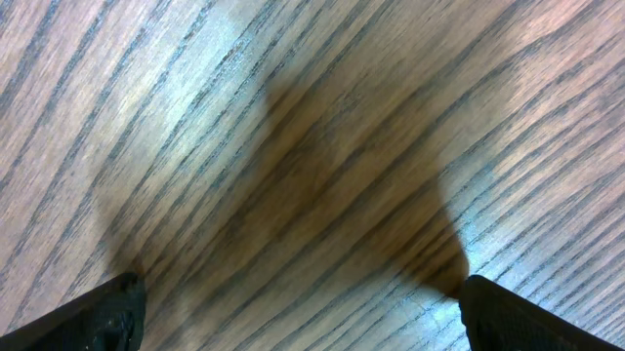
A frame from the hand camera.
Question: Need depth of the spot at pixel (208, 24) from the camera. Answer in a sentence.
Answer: The z-distance from the camera to the spot at pixel (208, 24) is 7.8 cm.

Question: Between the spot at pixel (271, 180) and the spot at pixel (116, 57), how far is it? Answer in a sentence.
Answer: The 3D distance between the spot at pixel (116, 57) and the spot at pixel (271, 180) comes to 5.1 cm.

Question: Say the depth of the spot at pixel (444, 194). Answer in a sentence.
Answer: The image puts the spot at pixel (444, 194) at a depth of 9.1 cm.

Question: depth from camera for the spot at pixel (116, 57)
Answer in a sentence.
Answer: The image puts the spot at pixel (116, 57) at a depth of 8.0 cm.

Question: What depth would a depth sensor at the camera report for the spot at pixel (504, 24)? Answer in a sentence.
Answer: In camera coordinates, the spot at pixel (504, 24) has a depth of 7.9 cm.

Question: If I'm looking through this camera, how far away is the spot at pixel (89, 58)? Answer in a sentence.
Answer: In this image, the depth of the spot at pixel (89, 58) is roughly 8.0 cm.

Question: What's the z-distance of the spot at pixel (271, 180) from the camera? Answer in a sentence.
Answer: The spot at pixel (271, 180) lies at roughly 8.9 cm from the camera.

